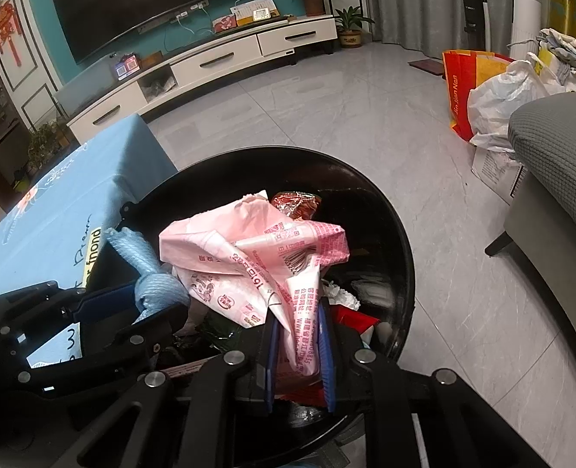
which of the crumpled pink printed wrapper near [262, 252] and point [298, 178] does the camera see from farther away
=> Point [298, 178]
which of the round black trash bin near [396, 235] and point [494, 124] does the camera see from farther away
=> Point [494, 124]
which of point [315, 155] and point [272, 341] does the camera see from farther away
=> Point [315, 155]
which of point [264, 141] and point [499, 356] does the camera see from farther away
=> Point [264, 141]
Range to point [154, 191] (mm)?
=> 206 mm
